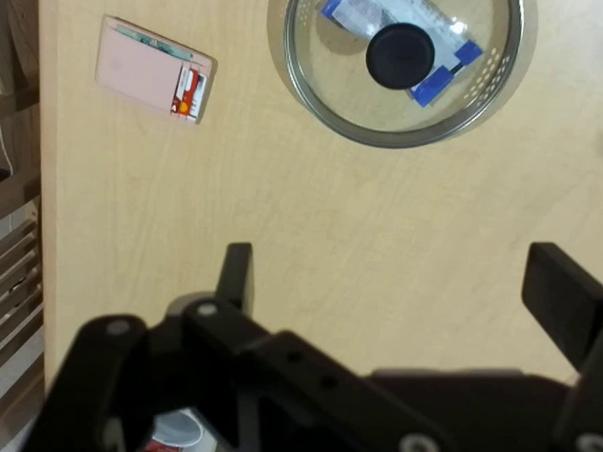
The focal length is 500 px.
| object width the round black knob seen at (400, 58) | 53 mm. |
| the pink wallet seen at (152, 69) long side | 118 mm. |
